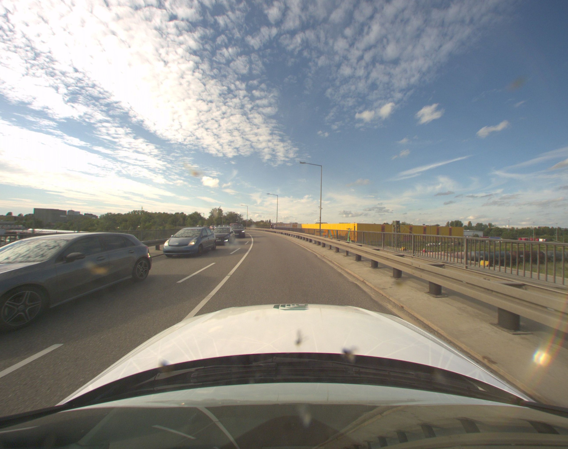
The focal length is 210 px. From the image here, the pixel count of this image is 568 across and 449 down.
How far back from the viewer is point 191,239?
10849 mm

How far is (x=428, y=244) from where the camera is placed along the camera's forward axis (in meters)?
8.08

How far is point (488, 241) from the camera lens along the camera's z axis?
5.76 m

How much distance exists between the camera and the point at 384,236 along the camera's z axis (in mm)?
11473

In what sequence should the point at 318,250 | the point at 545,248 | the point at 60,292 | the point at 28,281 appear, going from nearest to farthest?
the point at 28,281 → the point at 60,292 → the point at 545,248 → the point at 318,250

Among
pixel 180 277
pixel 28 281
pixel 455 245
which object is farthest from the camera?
pixel 455 245

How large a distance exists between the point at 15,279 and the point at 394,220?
706 inches

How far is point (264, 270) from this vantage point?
7.12 meters

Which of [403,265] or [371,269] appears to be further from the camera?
[371,269]

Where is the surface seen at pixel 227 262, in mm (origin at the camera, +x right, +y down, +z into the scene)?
(-2532, 1605, 8909)

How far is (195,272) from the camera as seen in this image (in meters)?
6.92

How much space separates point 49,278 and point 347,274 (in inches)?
257

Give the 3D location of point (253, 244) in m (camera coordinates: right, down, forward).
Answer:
(-2.70, 1.68, 16.69)

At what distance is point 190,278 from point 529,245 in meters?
8.59

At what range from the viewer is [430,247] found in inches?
315

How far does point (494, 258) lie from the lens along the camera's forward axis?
5.68 meters

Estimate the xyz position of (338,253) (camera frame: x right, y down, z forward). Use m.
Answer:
(2.40, 1.43, 10.12)

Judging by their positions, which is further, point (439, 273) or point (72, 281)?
point (72, 281)

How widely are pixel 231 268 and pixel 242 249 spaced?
6333 millimetres

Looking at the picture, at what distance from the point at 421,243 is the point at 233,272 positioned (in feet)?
24.0

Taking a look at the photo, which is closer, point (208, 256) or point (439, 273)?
point (439, 273)

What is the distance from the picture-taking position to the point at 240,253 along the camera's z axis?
1141 centimetres

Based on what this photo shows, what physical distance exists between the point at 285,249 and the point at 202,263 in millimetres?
5729
